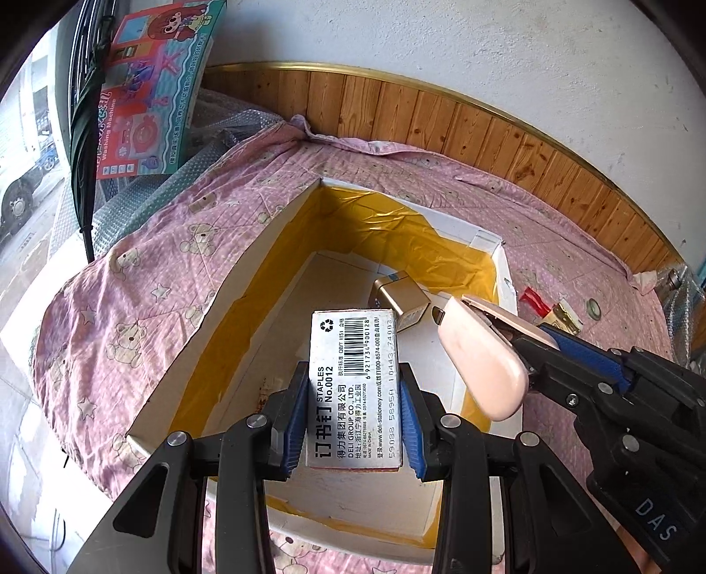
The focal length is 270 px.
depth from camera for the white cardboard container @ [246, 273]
20.9 cm

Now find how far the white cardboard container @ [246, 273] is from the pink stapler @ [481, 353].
18.3 cm

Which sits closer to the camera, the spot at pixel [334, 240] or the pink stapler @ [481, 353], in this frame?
the pink stapler @ [481, 353]

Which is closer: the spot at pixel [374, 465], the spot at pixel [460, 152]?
the spot at pixel [374, 465]

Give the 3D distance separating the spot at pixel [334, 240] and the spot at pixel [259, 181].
25.1 cm

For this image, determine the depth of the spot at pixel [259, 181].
47.1 cm

